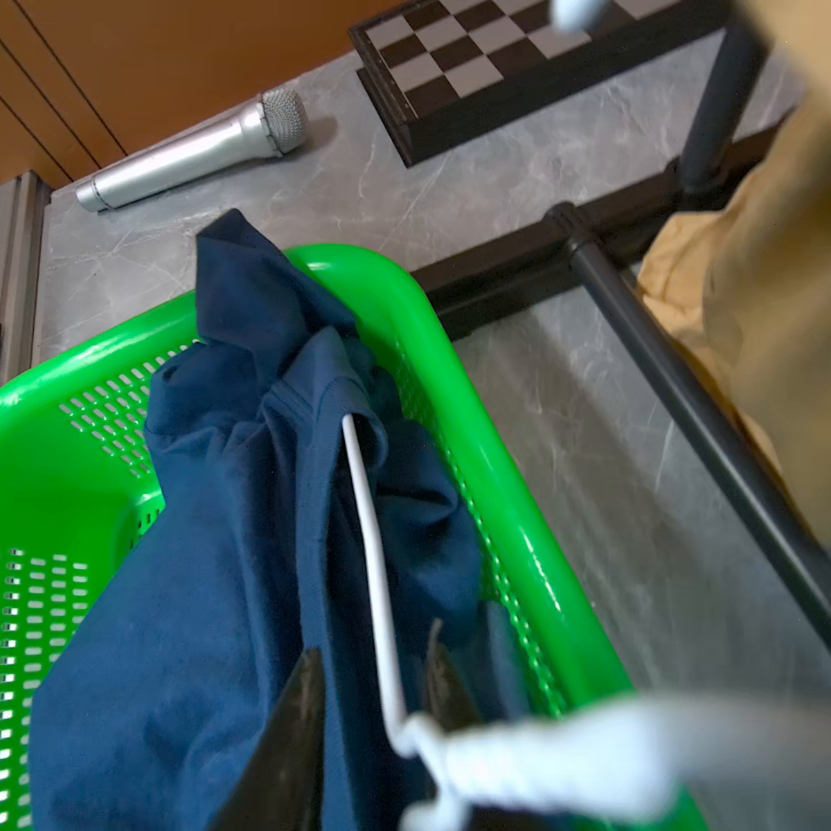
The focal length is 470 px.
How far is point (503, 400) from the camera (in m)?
0.283
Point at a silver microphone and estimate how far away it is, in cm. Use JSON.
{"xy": [194, 154], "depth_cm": 42.7}
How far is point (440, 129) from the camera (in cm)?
37.0
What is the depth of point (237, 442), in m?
0.192
